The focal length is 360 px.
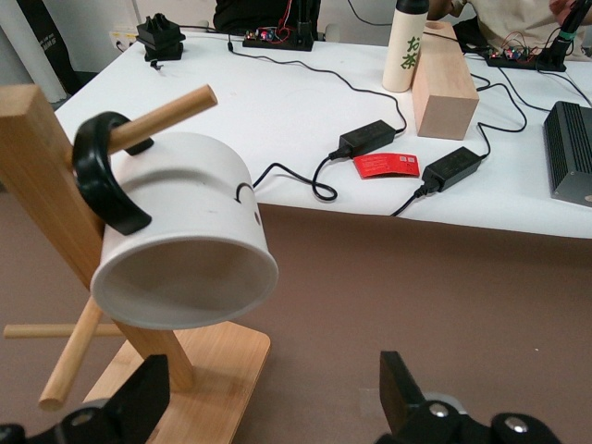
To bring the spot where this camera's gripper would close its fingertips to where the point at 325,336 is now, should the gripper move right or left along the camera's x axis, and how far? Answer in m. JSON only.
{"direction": "right", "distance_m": 0.042}

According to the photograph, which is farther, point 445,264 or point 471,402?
point 445,264

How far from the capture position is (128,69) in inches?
35.26

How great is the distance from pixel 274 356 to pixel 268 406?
5.4cm

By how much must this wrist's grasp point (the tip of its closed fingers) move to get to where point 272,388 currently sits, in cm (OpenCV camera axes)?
(-1.9, 11.5, 22.6)

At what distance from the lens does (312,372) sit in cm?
40.3

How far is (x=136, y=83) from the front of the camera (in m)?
0.850

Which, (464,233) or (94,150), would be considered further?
(464,233)

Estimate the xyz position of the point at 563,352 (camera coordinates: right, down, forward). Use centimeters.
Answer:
(31.6, 15.2, 42.4)

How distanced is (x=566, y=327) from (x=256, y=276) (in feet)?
1.457

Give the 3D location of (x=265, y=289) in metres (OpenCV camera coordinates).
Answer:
(-0.019, 0.037, 0.208)

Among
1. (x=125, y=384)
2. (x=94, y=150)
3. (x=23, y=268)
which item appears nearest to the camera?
(x=125, y=384)

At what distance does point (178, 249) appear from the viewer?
0.731 feet

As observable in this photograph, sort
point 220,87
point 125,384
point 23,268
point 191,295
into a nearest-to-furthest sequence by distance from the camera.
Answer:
1. point 125,384
2. point 191,295
3. point 23,268
4. point 220,87

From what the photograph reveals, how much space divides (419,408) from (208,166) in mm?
152

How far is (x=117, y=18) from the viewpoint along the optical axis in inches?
74.37

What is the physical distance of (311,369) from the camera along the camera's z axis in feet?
1.331

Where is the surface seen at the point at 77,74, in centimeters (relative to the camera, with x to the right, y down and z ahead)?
(-133.9, -91.5, 214.5)

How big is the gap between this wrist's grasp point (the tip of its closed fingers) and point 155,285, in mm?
96

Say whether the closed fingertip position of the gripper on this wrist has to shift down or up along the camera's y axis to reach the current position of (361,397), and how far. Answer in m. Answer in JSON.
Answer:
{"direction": "down", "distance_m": 0.123}

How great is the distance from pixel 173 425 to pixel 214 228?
0.959 feet

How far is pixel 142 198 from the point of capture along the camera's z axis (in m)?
0.177

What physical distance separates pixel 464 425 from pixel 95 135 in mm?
175

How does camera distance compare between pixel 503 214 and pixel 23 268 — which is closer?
pixel 23 268

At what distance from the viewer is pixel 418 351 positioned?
422 millimetres

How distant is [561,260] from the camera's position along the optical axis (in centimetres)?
51.6

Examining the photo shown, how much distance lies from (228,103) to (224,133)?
4.70 inches
